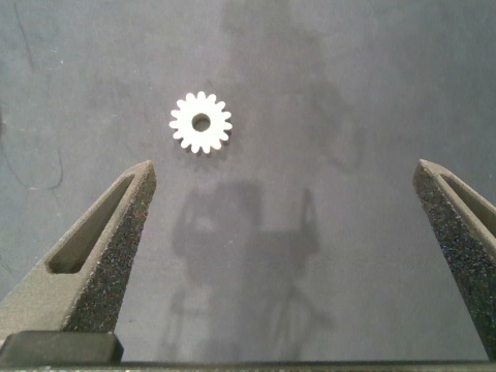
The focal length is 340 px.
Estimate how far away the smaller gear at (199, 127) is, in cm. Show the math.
Physical size ≈ 4.5 cm
Edges: (196, 152), (205, 96)
Apparent size = √((205 − 196)² + (152 − 96)²) = 57 px
Depth = focal length × physical size ÷ apparent size = 340 × 4.5 ÷ 57 = 26.8 cm
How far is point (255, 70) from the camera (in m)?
0.31
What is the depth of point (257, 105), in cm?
30.9
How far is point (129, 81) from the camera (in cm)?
29.8
